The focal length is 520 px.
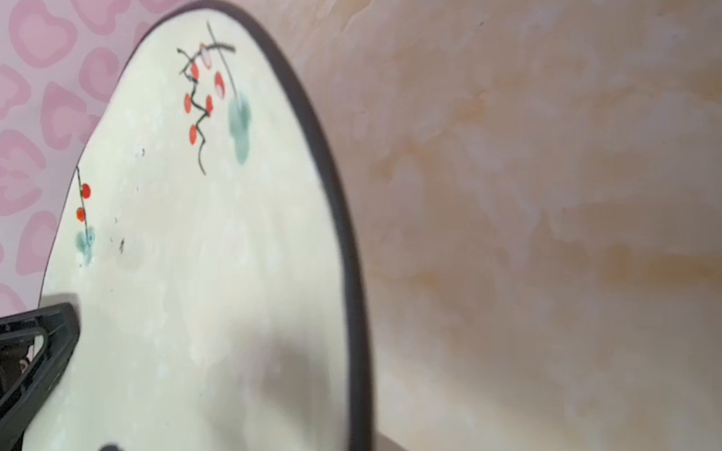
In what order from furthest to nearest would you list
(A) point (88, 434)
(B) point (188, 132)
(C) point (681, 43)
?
(C) point (681, 43) → (A) point (88, 434) → (B) point (188, 132)

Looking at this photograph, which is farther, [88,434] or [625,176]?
[625,176]

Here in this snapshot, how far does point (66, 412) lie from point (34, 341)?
0.05 metres

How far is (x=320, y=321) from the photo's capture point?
0.08 metres

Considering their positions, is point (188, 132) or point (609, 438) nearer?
point (188, 132)

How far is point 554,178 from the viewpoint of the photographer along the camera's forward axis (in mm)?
213

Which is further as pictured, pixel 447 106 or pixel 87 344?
pixel 447 106

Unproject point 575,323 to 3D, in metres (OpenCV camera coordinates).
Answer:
(0.066, 0.029, 0.202)

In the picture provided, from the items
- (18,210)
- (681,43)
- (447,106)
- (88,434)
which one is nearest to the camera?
(88,434)

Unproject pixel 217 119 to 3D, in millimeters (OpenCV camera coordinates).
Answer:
(-31, -21, 107)

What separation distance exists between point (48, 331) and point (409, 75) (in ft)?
0.67

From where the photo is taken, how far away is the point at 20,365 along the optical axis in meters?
0.21

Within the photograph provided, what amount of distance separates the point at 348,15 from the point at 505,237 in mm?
169

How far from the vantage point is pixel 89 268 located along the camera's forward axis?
0.18 metres

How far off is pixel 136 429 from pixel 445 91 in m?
0.19

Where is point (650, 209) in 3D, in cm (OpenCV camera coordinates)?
(8.3, -0.6, 18.9)

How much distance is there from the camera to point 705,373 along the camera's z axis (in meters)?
0.17

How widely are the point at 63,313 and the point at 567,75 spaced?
0.21 metres

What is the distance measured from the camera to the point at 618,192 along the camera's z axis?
19.6 centimetres

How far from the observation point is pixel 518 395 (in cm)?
21.4

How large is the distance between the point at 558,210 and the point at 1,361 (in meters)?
0.23

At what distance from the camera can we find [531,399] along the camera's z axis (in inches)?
8.28

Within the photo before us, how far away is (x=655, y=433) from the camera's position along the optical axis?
7.18 inches
